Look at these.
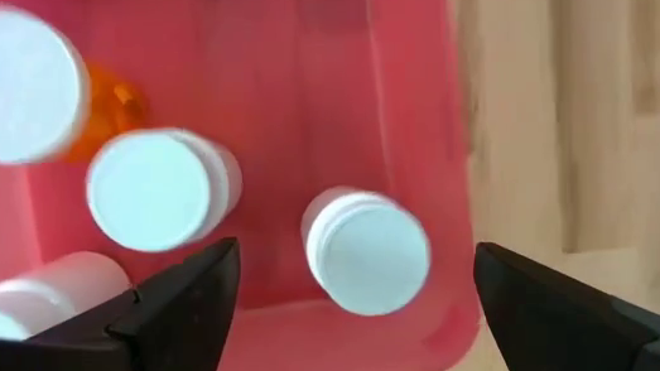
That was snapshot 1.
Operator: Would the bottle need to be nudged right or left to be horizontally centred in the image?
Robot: right
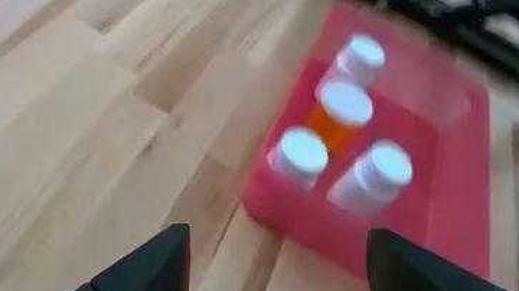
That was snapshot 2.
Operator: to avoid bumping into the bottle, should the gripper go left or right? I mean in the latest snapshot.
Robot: left
